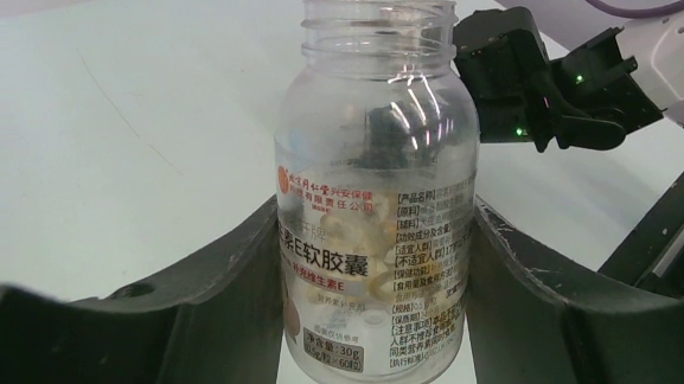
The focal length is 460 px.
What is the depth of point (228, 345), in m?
0.079
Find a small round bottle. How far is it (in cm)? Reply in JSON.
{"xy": [377, 133], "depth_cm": 9.9}
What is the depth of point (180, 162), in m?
0.493
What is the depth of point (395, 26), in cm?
9.8
